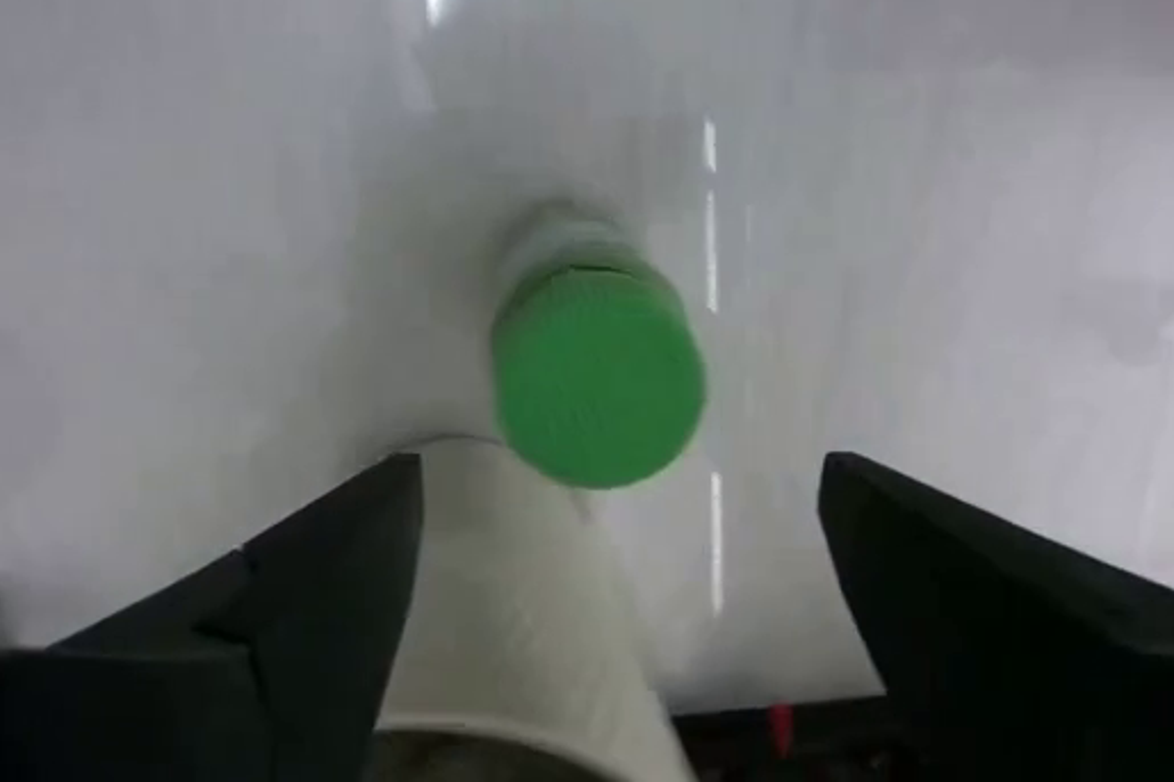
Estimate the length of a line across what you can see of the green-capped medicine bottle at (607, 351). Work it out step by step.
Real span ≈ 4.1 cm
Edge pixels: (491, 351), (698, 351)
Span in pixels = 698 - 491 = 207 px
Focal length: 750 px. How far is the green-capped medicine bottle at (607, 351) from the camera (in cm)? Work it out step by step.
Depth = focal length * real span / span in pixels = 750 * 4.1 / 207 = 14.9 cm
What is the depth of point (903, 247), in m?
0.237
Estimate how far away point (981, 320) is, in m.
0.246
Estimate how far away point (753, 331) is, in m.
0.245
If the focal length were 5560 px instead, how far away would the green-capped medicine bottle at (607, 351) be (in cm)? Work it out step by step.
Depth = focal length * real span / span in pixels = 5560 * 4.1 / 207 = 110.1 cm
